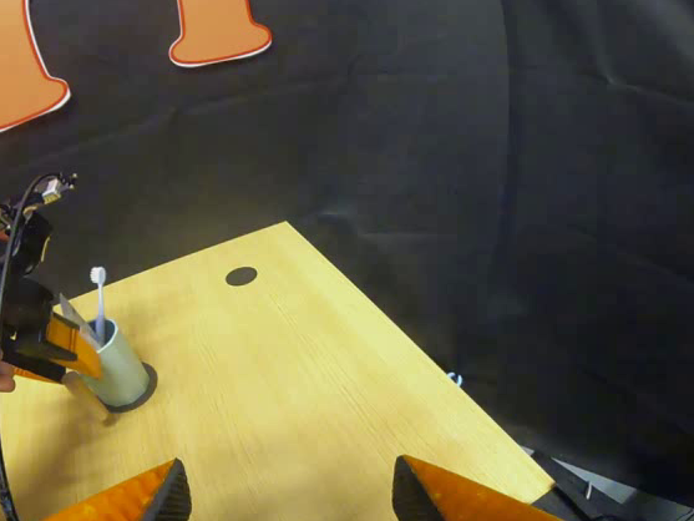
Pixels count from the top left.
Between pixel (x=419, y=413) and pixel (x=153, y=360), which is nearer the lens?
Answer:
pixel (x=419, y=413)
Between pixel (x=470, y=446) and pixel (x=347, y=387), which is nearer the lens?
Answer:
pixel (x=470, y=446)
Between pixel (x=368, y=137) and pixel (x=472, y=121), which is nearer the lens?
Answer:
pixel (x=472, y=121)
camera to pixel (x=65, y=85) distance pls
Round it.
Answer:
31 centimetres
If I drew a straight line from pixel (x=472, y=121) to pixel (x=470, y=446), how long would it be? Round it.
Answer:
48 centimetres
